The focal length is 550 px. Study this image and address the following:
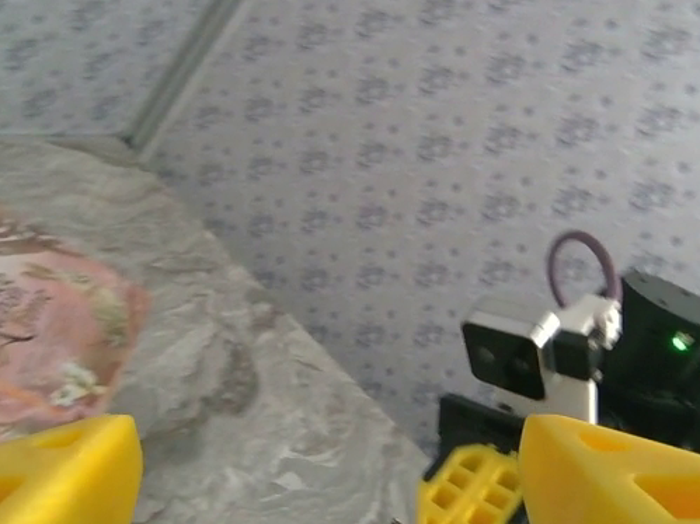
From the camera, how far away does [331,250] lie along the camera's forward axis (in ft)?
2.652

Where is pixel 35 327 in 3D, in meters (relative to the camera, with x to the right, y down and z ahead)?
(-0.213, 0.044, 0.363)

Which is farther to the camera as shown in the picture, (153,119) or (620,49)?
(153,119)

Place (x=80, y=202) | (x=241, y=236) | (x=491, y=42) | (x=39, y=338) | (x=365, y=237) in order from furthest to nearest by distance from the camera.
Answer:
(x=241, y=236) → (x=365, y=237) → (x=491, y=42) → (x=80, y=202) → (x=39, y=338)

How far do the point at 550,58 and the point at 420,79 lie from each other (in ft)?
0.524

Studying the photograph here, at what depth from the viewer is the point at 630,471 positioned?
0.073m

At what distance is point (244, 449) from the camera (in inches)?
21.02

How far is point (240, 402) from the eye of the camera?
577mm

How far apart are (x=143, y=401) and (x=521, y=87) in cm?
55.9

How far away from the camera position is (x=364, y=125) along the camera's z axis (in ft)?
2.479

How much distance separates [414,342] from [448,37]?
1.363 ft

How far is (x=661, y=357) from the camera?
0.312 metres

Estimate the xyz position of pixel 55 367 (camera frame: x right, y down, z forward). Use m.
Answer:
(-0.193, 0.069, 0.352)

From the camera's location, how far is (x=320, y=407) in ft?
2.178

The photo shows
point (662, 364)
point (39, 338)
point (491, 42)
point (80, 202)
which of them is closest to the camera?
point (662, 364)

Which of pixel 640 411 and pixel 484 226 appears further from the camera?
pixel 484 226

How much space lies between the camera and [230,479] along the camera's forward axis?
1.627 feet

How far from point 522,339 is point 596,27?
0.535 metres

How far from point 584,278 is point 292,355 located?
381mm

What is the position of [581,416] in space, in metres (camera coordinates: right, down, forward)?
(0.112, 0.075, 0.274)

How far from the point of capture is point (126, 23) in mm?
670

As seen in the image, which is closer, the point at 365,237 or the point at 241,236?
the point at 365,237

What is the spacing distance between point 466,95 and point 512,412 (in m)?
0.506
